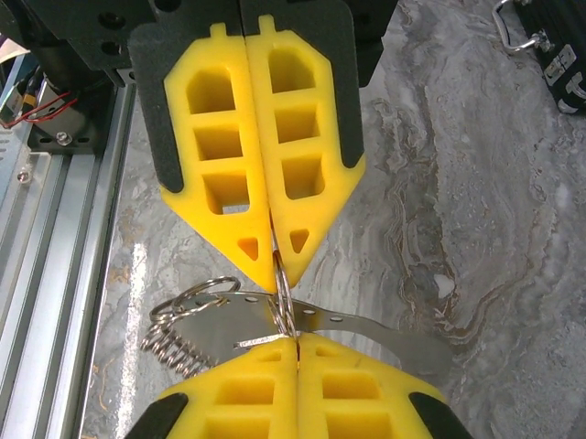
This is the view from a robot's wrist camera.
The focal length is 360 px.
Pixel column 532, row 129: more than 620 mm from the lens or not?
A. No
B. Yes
A
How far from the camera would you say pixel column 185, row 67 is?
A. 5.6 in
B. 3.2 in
B
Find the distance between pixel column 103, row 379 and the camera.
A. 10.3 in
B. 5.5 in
A
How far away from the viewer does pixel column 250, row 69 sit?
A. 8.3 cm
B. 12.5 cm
A
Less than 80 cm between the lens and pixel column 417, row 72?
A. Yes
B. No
A
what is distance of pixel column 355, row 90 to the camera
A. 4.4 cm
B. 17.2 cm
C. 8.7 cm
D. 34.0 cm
C
